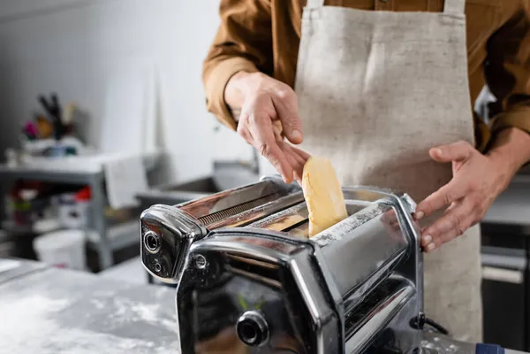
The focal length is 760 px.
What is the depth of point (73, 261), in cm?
294.8
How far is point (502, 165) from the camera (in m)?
1.489
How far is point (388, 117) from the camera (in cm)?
150.7
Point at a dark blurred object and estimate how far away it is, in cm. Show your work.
Position in the image: (54, 114)
Opposite edges: (41, 95), (62, 136)
Apparent size = √((62 - 41)² + (136 - 95)²) = 46 px
Physical size ≈ 20.0 cm
Distance = focal length × physical size / apparent size = 760 × 20.0 / 46 = 330.4 cm
